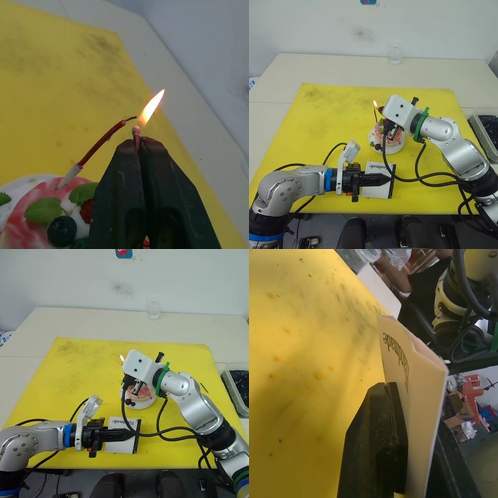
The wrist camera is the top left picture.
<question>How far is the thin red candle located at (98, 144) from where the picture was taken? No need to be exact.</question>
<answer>About 4 inches.</answer>
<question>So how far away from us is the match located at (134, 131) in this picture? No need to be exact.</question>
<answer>About 4 inches.</answer>
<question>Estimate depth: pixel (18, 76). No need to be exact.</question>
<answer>About 10 inches.</answer>
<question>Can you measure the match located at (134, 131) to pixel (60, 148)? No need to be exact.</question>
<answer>About 6 inches.</answer>
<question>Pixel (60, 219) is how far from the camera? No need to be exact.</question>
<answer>About 4 inches.</answer>
